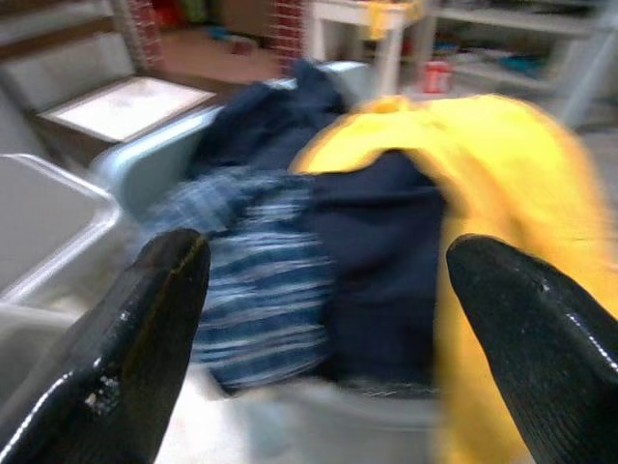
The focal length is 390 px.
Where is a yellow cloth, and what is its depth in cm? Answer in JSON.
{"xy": [516, 179], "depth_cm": 25.7}
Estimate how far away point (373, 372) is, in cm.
24.3
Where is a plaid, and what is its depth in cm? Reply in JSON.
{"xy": [261, 335], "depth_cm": 23.4}
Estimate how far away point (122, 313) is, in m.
0.062
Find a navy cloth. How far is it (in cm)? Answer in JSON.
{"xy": [266, 123], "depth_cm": 42.3}
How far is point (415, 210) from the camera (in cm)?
24.0
